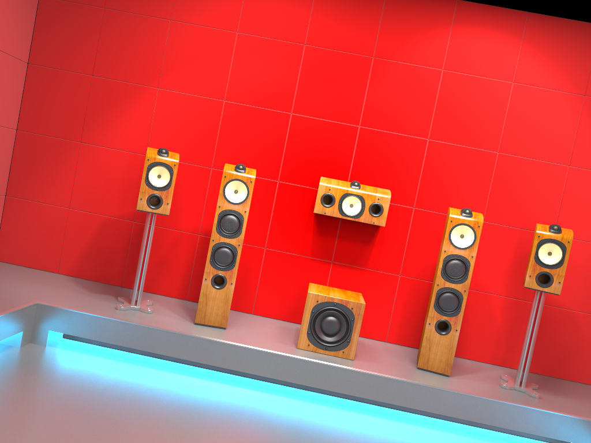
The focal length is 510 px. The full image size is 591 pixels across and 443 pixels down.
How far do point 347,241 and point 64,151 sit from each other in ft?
7.23

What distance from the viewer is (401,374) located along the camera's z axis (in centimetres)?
304

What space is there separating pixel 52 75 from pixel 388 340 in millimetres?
3152

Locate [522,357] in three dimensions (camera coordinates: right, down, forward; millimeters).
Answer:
(1414, 852, 3195)

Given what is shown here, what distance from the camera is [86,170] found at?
3807 mm

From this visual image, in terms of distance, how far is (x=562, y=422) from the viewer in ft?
9.51

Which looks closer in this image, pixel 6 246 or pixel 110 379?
pixel 110 379

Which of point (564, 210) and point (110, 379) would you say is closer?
point (110, 379)

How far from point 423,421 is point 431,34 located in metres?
2.59

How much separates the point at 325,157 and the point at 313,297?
1100mm

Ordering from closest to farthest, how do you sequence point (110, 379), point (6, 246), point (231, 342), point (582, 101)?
point (110, 379), point (231, 342), point (582, 101), point (6, 246)

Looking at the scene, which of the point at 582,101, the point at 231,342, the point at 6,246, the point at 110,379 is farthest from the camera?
the point at 6,246

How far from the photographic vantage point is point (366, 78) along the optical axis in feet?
12.0

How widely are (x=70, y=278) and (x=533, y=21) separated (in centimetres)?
380

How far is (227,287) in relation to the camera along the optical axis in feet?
10.6

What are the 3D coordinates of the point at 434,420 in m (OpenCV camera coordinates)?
(0.84, 1.20, 3.10)

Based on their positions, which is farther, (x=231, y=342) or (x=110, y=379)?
(x=231, y=342)

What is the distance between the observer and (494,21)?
360 cm

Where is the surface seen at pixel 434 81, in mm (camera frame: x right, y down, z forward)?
(987, -999, 3638)

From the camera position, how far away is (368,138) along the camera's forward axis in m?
3.68

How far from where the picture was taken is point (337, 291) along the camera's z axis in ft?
11.0

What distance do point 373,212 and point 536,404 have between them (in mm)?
1581

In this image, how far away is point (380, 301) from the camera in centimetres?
372
